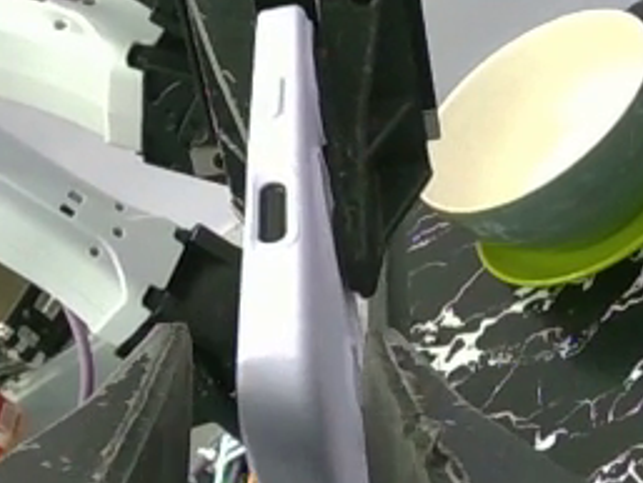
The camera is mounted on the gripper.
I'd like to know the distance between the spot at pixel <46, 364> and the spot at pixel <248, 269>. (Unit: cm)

Roughly 88.8 centimeters.

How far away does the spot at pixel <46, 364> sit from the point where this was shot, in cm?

Roughly 100.5 centimeters.

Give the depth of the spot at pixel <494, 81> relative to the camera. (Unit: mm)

Roughly 611 millimeters.

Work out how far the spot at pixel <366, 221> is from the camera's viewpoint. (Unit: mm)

Roughly 237 millimeters.

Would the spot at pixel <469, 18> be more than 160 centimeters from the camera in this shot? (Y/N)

N.

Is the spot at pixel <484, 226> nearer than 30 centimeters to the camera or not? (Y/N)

N.

